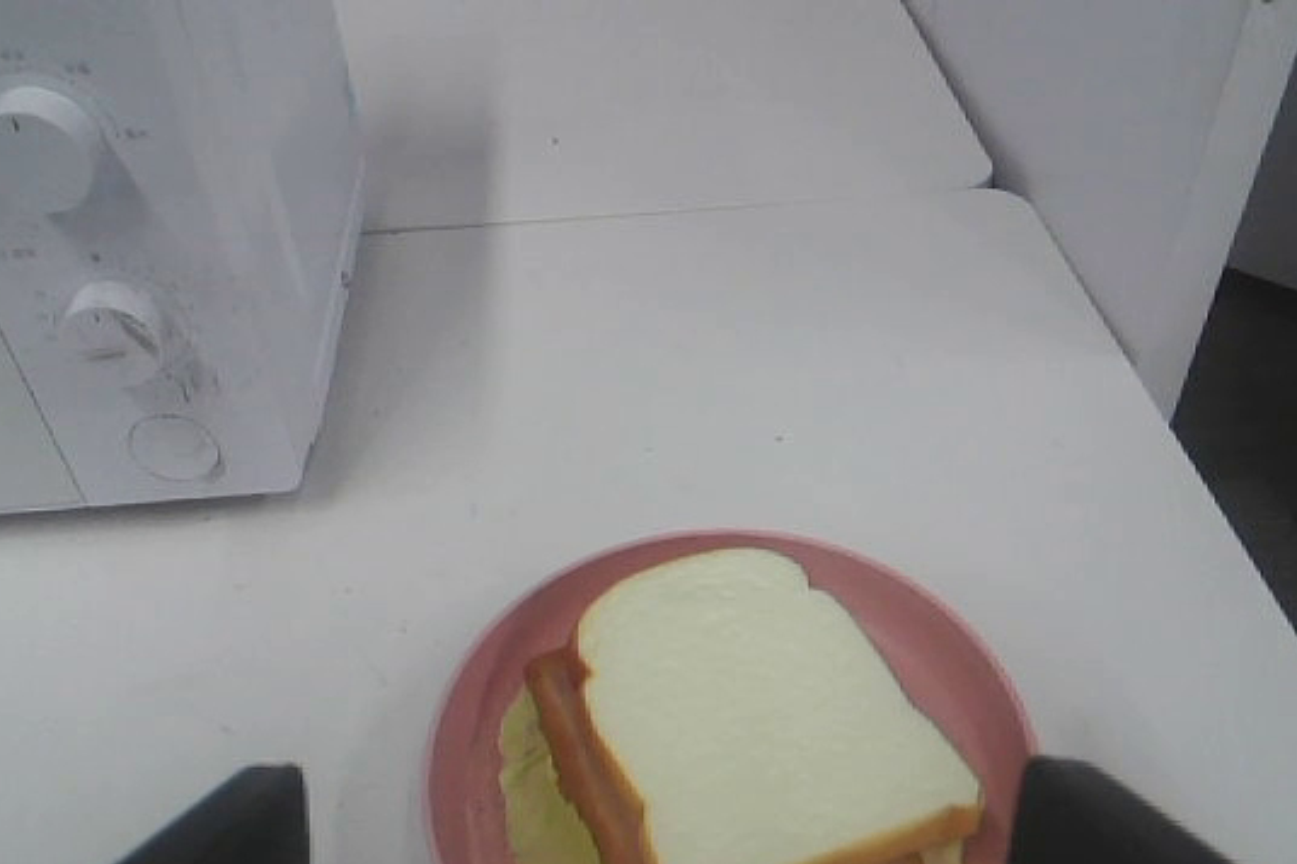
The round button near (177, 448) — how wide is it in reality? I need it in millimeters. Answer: around 36 millimeters
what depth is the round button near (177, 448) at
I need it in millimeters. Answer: around 511 millimeters
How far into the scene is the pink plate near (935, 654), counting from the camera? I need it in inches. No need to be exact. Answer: around 18 inches
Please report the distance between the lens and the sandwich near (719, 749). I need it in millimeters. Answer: around 384 millimeters
